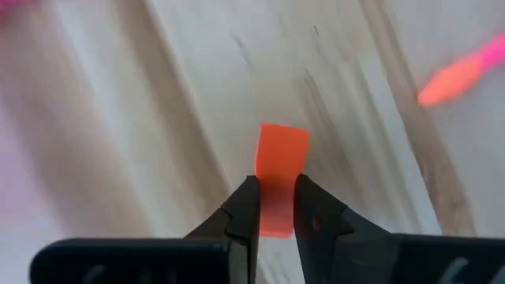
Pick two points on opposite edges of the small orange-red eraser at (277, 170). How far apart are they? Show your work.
Actual size ≈ 4.5 cm
Edges: (265, 236), (286, 126)
Size in pixels = √((286 − 265)² + (236 − 126)²) = 112 px
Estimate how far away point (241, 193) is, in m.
0.09
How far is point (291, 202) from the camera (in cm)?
9.8
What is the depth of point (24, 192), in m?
0.13
